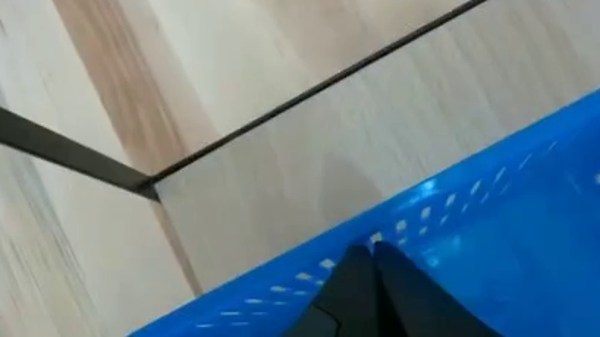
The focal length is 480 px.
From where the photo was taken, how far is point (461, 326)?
0.215 feet

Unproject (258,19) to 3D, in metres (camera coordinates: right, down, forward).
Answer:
(-0.019, -0.071, 0.229)

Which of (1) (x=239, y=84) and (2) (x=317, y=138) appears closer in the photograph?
(2) (x=317, y=138)

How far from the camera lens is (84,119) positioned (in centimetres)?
23.6

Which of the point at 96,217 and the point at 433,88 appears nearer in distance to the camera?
the point at 433,88

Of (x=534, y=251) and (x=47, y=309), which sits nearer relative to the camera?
(x=534, y=251)

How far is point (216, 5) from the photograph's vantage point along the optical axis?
23.4 cm

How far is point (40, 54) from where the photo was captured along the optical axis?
246 mm

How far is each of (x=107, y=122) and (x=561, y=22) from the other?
0.200 metres

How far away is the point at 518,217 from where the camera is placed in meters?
0.156

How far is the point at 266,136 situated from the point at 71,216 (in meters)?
0.117

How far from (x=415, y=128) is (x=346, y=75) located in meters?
0.032

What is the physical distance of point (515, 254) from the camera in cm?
15.6

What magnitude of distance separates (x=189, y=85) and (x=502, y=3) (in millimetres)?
141

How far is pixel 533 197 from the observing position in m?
0.156

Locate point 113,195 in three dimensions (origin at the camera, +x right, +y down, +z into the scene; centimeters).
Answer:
(-8.8, 1.3, 22.7)

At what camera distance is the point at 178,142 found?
22.6cm

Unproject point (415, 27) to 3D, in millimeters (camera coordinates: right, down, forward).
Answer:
(53, -64, 215)

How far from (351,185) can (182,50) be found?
0.119 m

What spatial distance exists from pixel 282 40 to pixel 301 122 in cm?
6.9

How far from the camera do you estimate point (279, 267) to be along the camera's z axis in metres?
0.115
